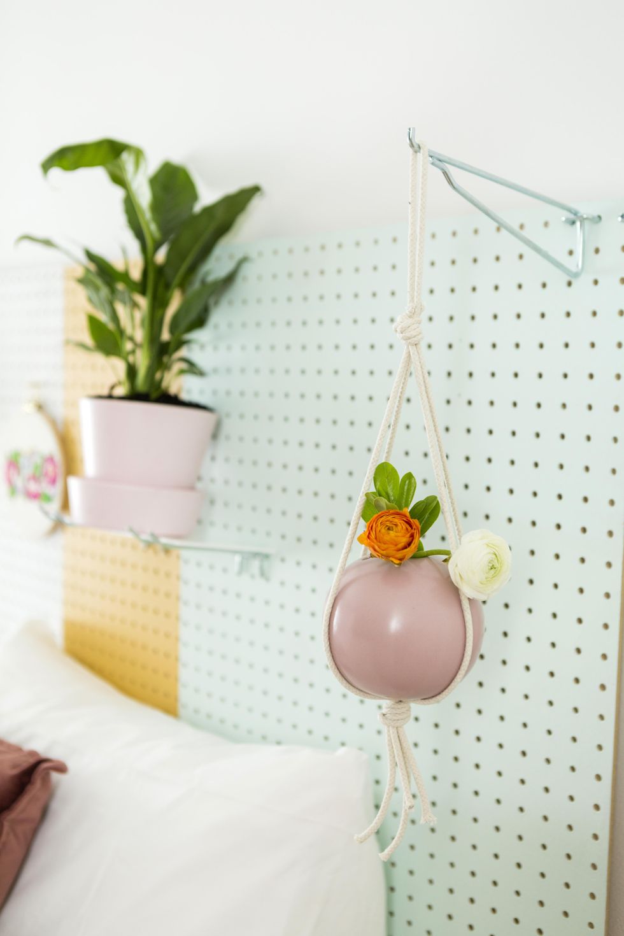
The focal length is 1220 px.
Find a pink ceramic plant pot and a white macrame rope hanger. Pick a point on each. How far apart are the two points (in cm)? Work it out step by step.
Pink ceramic plant pot: at (400, 627), depth: about 95.0 cm
White macrame rope hanger: at (446, 500), depth: about 98.6 cm
Offset in the image plane: about 10.6 cm
Depth offset = 98.6 - 95.0 = 3.6 cm
Straight-line distance = sqrt(offset in the image plane^2 + depth offset^2) = sqrt(10.6^2 + 3.6^2) = 11.2 cm
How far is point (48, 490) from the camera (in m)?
1.574
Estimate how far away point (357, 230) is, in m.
1.239
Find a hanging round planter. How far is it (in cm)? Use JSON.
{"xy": [407, 581], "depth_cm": 96.7}
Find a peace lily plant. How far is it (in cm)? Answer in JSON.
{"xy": [146, 342], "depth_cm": 131.0}
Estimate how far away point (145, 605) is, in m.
1.449
